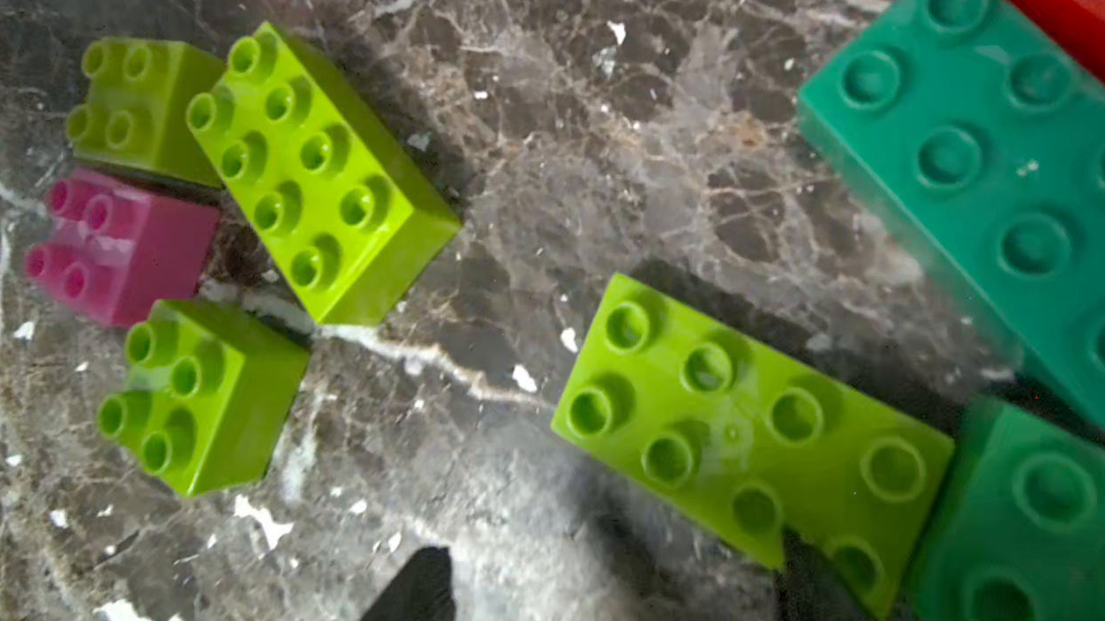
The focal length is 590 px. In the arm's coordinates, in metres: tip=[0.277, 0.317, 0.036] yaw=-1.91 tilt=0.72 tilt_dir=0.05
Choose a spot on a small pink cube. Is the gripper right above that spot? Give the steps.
Small pink cube: at (113, 244)
Going straight down, the gripper lands at: (649, 531)
Gap right in the image ~ -0.131 m
Gap up in the image ~ 0.056 m
Image right, in the arm's axes = (cos(yaw), sin(yaw)) = (cos(-1.91), sin(-1.91)) = (-0.333, -0.943)
Image up, in the arm's axes = (-sin(yaw), cos(yaw)) = (0.943, -0.333)
Move = gap right * image right + gap up * image up = -0.131 * (-0.333, -0.943) + 0.056 * (0.943, -0.333) = (0.096, 0.105) m
Goal = tip + move = (0.277, 0.317) + (0.096, 0.105) = (0.373, 0.422) m
Length of the move = sqrt(0.096**2 + 0.105**2) = 0.142 m
Lined up (within 0.02 m)? 0.142 >= 0.02, so no
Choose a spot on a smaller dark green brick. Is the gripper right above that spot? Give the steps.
Smaller dark green brick: at (1088, 566)
Going straight down, the gripper lands at: (649, 531)
Gap right in the image ~ 0.066 m
Gap up in the image ~ 0.006 m, ignoring height (the point only appears below the landing spot because of the viewpoint)
Image right, in the arm's axes = (cos(yaw), sin(yaw)) = (cos(-1.91), sin(-1.91)) = (-0.333, -0.943)
Image up, in the arm's axes = (-sin(yaw), cos(yaw)) = (0.943, -0.333)
Move = gap right * image right + gap up * image up = 0.066 * (-0.333, -0.943) + 0.006 * (0.943, -0.333) = (-0.016, -0.064) m
Goal = tip + move = (0.277, 0.317) + (-0.016, -0.064) = (0.261, 0.253) m
Length of the move = sqrt((-0.016)**2 + (-0.064)**2) = 0.066 m
Lined up (within 0.02 m)? 0.066 >= 0.02, so no
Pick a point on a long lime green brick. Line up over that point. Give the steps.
Long lime green brick: at (743, 428)
Going straight down, the gripper lands at: (649, 531)
Gap right in the image ~ 0.021 m
Gap up in the image ~ 0.020 m
Image right, in the arm's axes = (cos(yaw), sin(yaw)) = (cos(-1.91), sin(-1.91)) = (-0.333, -0.943)
Image up, in the arm's axes = (-sin(yaw), cos(yaw)) = (0.943, -0.333)
Move = gap right * image right + gap up * image up = 0.021 * (-0.333, -0.943) + 0.020 * (0.943, -0.333) = (0.012, -0.026) m
Goal = tip + move = (0.277, 0.317) + (0.012, -0.026) = (0.289, 0.291) m
Length of the move = sqrt(0.012**2 + (-0.026)**2) = 0.029 m
Lined up to begin with (within 0.02 m)? 0.029 >= 0.02, so no
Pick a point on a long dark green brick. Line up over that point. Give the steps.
Long dark green brick: at (1054, 199)
Going straight down, the gripper lands at: (649, 531)
Gap right in the image ~ 0.068 m
Gap up in the image ~ 0.053 m
Image right, in the arm's axes = (cos(yaw), sin(yaw)) = (cos(-1.91), sin(-1.91)) = (-0.333, -0.943)
Image up, in the arm's axes = (-sin(yaw), cos(yaw)) = (0.943, -0.333)
Move = gap right * image right + gap up * image up = 0.068 * (-0.333, -0.943) + 0.053 * (0.943, -0.333) = (0.027, -0.082) m
Goal = tip + move = (0.277, 0.317) + (0.027, -0.082) = (0.304, 0.235) m
Length of the move = sqrt(0.027**2 + (-0.082)**2) = 0.086 m
Lined up to begin with (within 0.02 m)? 0.086 >= 0.02, so no
